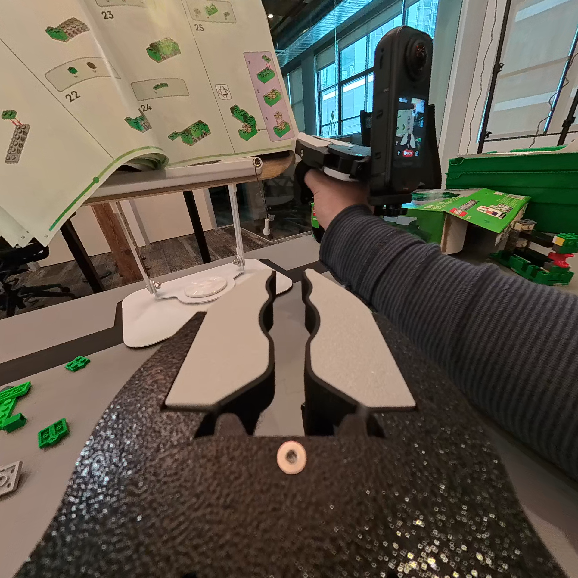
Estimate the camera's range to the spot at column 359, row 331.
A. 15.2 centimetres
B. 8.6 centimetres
B
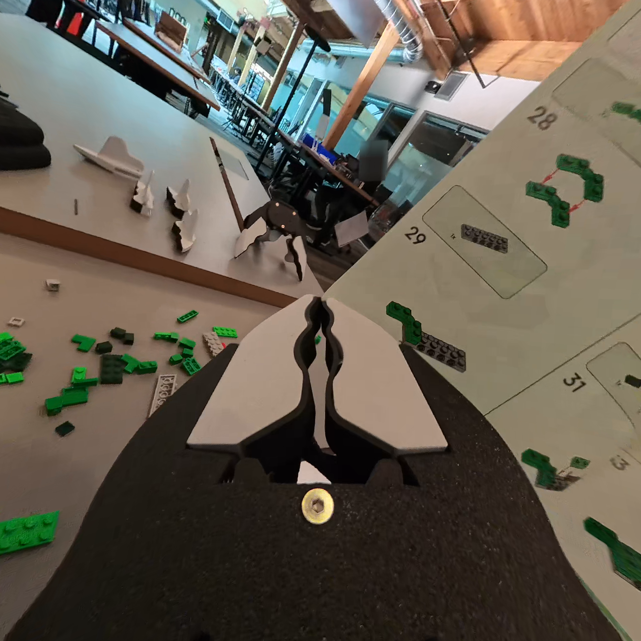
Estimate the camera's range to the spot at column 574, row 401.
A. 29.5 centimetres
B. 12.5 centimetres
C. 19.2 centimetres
B
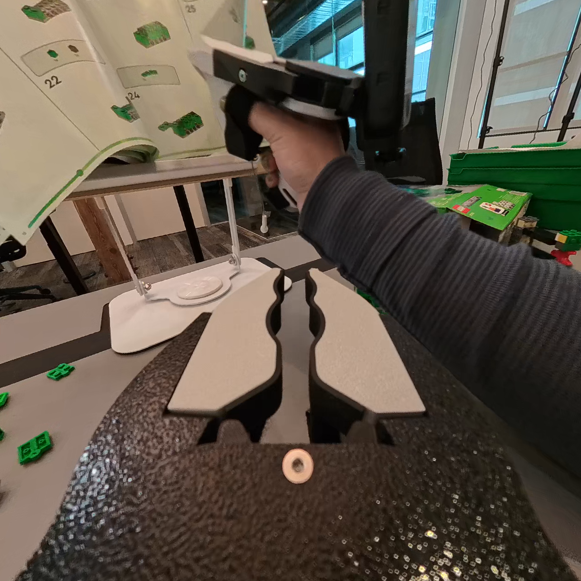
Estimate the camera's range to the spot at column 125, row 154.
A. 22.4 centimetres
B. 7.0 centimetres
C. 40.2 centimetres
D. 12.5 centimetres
A
